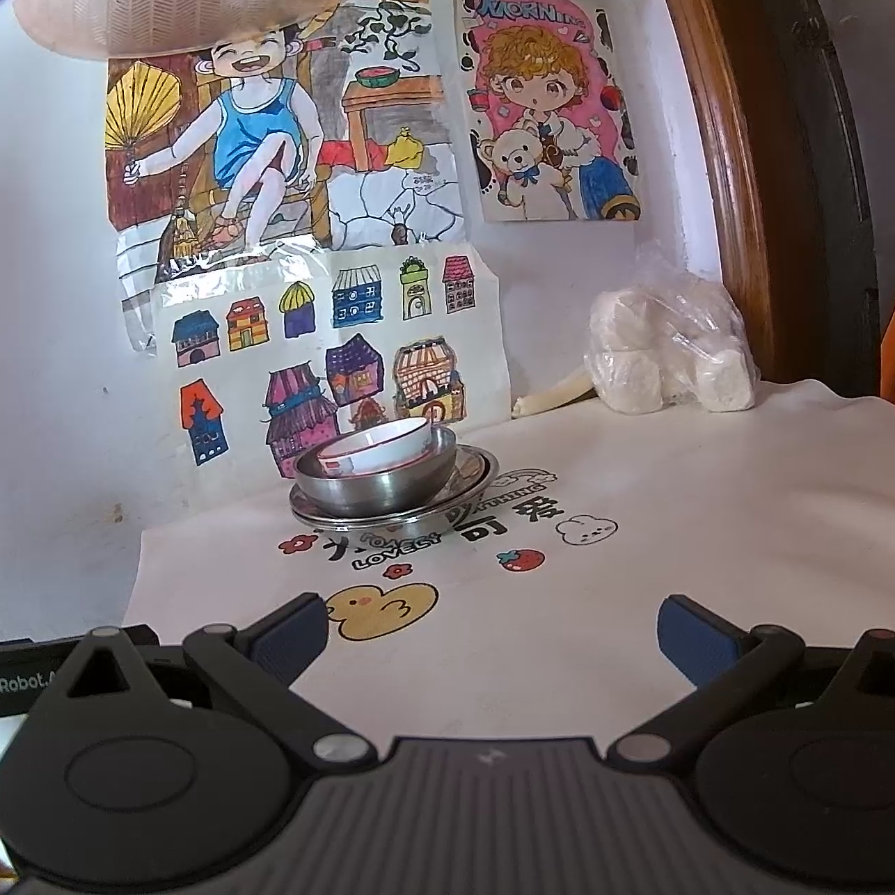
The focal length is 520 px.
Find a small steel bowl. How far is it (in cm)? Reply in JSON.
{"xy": [403, 488], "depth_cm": 34.8}
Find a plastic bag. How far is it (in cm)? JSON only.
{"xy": [666, 337], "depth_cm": 53.9}
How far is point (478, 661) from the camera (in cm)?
23.7
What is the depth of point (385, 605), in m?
0.291
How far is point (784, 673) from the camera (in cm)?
6.9
